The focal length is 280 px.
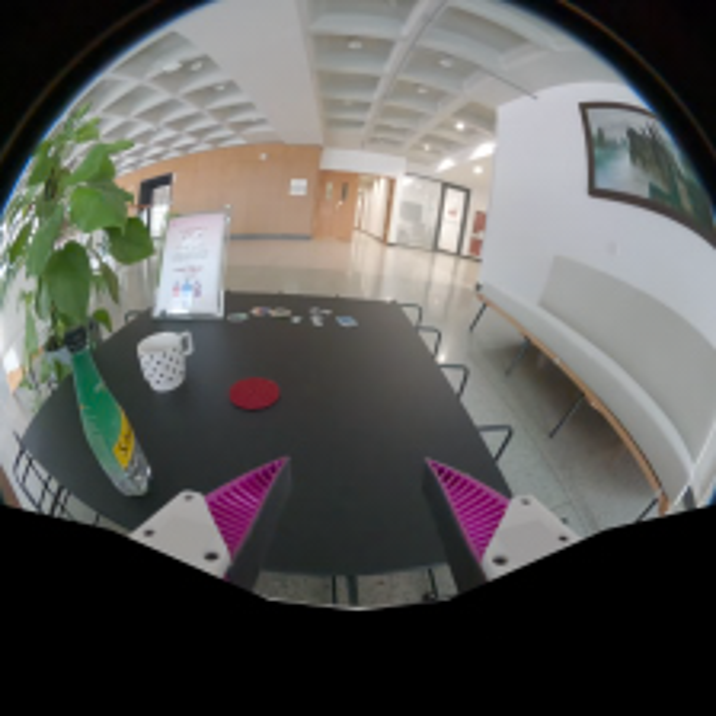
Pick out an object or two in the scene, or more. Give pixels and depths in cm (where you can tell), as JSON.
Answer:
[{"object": "white ceramic mug", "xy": [164, 359], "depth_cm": 38.7}, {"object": "small red round lid", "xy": [254, 394], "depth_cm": 45.3}, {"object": "leafy green potted plant", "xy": [65, 225]}, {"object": "green glass bottle", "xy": [107, 423]}, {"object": "long dark rectangular table", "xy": [337, 433], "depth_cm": 40.4}, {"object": "white bench", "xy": [624, 369]}]

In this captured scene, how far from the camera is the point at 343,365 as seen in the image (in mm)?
588

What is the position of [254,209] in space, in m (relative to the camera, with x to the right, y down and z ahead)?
(-2.539, -3.600, 5.789)

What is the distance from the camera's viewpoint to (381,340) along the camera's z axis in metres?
0.744

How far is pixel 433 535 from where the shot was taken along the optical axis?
26.1 centimetres

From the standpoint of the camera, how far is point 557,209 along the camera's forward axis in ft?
5.987

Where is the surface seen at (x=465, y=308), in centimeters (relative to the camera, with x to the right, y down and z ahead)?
(118.0, -54.0, 291.4)

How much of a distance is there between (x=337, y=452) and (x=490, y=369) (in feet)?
4.983

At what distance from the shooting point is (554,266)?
5.983 feet

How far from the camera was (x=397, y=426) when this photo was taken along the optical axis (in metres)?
0.435

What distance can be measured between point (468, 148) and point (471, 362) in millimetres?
5570

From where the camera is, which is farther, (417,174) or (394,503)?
(417,174)

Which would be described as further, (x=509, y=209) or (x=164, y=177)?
(x=164, y=177)

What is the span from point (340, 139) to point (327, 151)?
1.810 feet

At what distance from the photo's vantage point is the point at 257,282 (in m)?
3.118

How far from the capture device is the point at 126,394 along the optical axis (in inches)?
14.85

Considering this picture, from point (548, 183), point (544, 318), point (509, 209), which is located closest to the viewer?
point (544, 318)

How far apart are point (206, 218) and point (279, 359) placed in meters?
0.521
